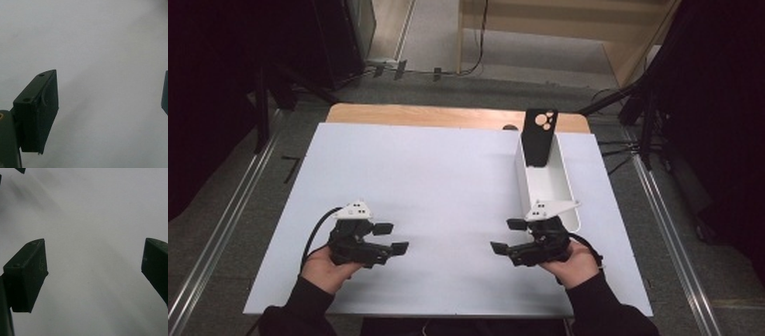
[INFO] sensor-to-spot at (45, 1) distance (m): 0.216
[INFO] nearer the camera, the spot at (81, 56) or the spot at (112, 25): spot at (81, 56)
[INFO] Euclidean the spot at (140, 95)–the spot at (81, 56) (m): 0.077
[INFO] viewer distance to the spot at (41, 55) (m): 0.178
